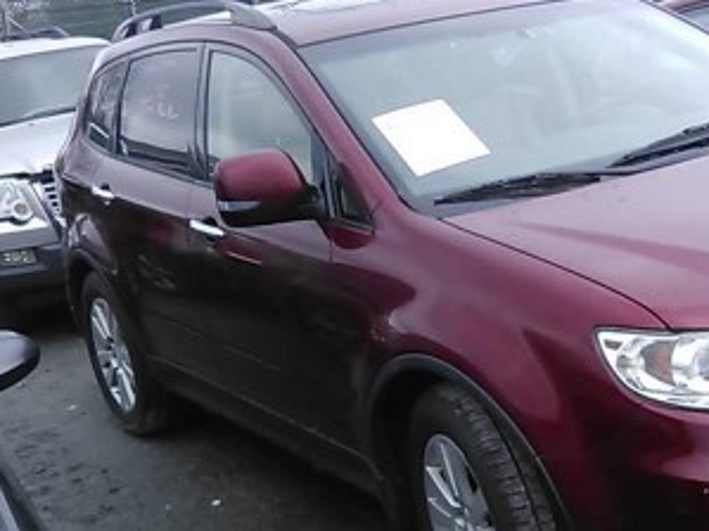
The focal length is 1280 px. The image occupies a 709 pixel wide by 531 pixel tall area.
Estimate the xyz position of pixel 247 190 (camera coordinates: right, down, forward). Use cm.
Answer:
(-29, -21, 364)

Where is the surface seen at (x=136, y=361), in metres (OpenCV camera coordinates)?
(-0.91, 0.41, 5.49)

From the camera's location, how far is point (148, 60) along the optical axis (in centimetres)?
525

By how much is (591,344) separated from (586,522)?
412mm

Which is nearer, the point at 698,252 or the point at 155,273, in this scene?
the point at 698,252

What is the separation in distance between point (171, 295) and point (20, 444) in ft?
5.75

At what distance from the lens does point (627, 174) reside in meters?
3.47

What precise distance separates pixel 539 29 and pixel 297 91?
87 cm

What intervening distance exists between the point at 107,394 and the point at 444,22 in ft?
8.95

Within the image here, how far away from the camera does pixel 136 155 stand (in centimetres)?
516

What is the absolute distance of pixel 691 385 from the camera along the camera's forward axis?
2.67 metres

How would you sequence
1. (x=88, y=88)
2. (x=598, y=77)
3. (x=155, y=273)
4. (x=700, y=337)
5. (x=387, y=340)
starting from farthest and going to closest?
(x=88, y=88)
(x=155, y=273)
(x=598, y=77)
(x=387, y=340)
(x=700, y=337)

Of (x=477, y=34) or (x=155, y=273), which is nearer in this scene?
(x=477, y=34)

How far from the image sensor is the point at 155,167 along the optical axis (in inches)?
195

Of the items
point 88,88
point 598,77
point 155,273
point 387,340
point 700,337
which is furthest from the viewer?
point 88,88

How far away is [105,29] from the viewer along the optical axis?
19803mm

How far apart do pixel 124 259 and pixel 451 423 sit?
7.89ft

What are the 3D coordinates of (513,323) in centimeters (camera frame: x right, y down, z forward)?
(37, 13, 296)

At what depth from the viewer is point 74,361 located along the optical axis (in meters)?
7.55

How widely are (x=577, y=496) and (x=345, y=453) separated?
3.75 ft

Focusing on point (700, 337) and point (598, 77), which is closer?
point (700, 337)

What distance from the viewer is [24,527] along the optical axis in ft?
8.63

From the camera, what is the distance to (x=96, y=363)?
6.07 m
